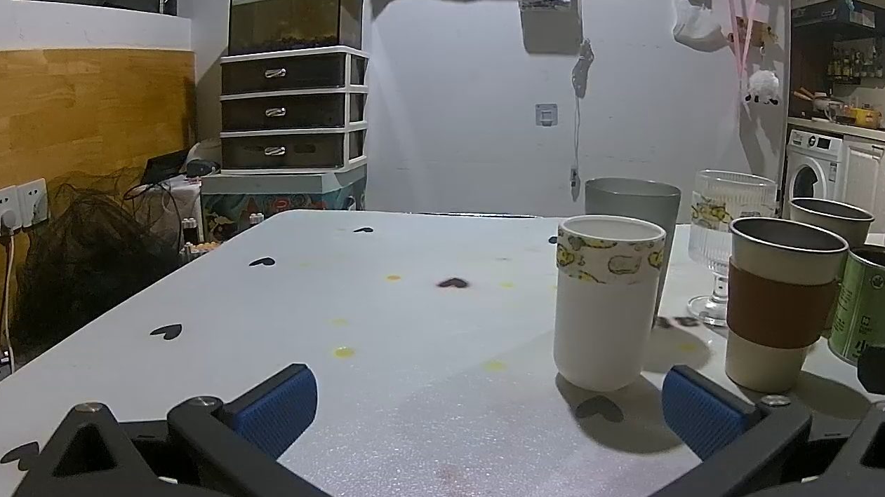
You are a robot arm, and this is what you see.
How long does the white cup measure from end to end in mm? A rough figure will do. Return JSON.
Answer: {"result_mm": 111}
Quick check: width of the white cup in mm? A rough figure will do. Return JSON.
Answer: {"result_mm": 61}
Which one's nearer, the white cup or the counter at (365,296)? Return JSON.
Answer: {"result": "white cup"}
